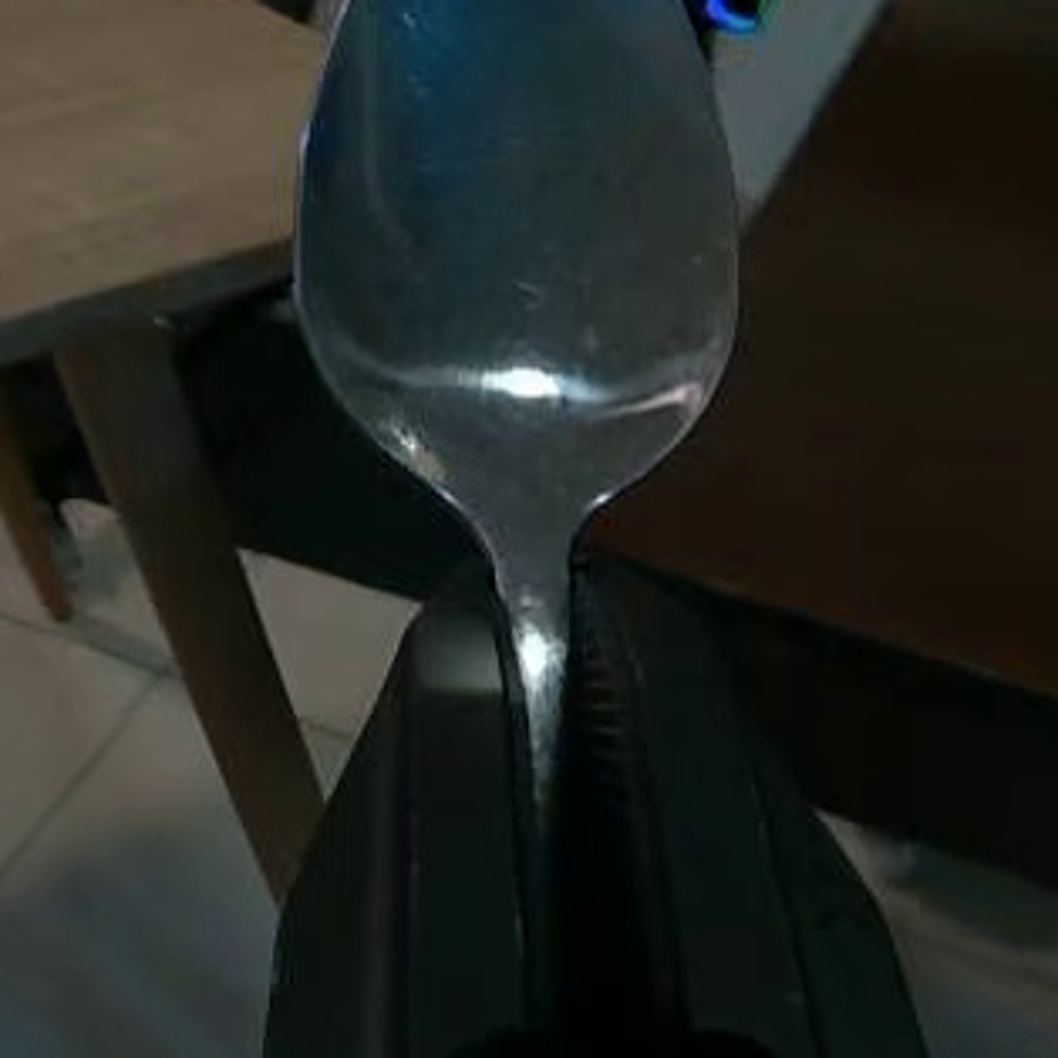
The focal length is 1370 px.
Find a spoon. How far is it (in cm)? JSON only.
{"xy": [517, 224], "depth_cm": 12.0}
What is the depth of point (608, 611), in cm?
9.2
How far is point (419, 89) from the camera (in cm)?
12.5
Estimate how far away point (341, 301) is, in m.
0.123
